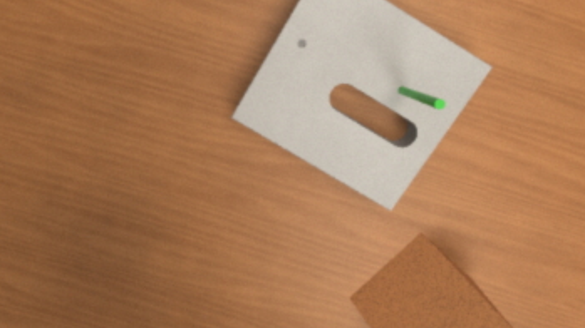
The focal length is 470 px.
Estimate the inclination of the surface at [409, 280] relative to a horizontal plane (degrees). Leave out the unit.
53
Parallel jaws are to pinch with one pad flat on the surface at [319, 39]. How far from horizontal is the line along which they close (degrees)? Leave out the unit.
90
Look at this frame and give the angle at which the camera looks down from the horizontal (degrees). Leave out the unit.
75
